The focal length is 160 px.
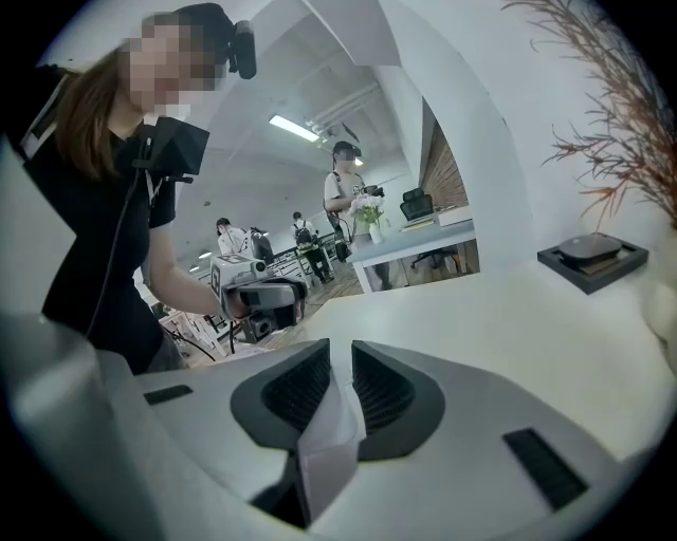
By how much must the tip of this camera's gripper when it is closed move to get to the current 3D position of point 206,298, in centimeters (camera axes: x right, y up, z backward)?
(-25.6, -0.8, -14.9)

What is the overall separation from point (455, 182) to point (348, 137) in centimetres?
300.8

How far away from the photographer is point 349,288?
2644mm

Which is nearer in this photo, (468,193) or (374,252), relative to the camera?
(468,193)

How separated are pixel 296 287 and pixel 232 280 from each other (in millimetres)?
122

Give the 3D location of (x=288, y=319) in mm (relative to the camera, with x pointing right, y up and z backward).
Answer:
(-92, -90, -261)

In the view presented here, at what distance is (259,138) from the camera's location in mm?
2280

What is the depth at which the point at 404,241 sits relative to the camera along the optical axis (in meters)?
0.750

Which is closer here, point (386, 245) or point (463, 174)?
point (463, 174)

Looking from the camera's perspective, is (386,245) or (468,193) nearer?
(468,193)

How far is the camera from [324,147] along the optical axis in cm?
295.7

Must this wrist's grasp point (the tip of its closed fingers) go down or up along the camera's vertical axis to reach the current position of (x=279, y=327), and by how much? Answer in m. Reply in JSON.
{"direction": "down", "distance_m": 0.054}

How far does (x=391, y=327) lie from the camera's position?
200 millimetres

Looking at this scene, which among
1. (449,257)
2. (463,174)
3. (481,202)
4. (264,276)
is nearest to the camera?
(264,276)

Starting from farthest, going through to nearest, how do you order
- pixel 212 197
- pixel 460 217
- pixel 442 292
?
pixel 212 197
pixel 460 217
pixel 442 292

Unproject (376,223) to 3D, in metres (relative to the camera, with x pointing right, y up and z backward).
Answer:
(0.192, 0.249, -0.882)

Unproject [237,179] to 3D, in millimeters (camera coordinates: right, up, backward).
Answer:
(-2458, 2077, -3110)

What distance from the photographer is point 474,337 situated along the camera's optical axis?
0.124 m

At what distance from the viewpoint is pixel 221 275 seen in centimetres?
21.5

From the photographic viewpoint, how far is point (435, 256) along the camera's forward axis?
6.997ft

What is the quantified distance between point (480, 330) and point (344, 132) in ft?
12.576

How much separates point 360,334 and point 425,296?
11.8cm

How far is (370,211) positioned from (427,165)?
174.3 centimetres

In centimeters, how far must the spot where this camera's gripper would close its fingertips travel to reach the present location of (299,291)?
11.7

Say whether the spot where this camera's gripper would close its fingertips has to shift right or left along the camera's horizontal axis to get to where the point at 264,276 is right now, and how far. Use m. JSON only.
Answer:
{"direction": "left", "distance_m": 0.127}

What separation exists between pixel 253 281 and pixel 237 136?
320.2 centimetres

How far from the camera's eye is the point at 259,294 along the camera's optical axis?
0.201m
